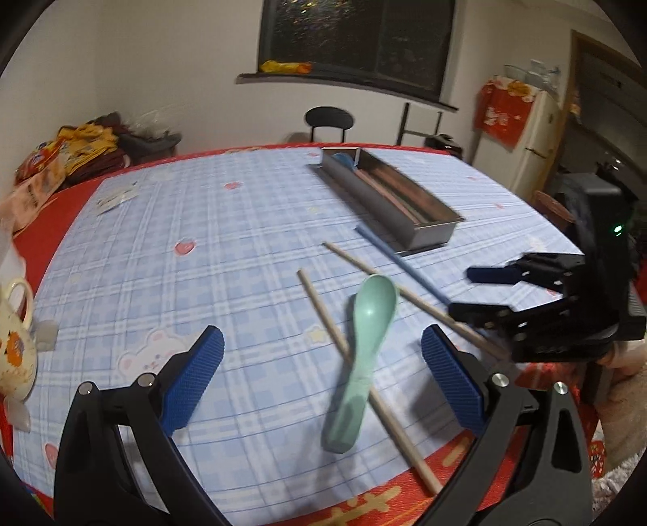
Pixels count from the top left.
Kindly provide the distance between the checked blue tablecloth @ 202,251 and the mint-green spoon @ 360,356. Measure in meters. 0.195
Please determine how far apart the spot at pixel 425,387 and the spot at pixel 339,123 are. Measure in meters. 1.216
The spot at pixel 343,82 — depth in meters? 1.138
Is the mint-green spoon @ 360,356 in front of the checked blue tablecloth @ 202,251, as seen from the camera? Yes.
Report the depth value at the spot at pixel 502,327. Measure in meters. 0.137
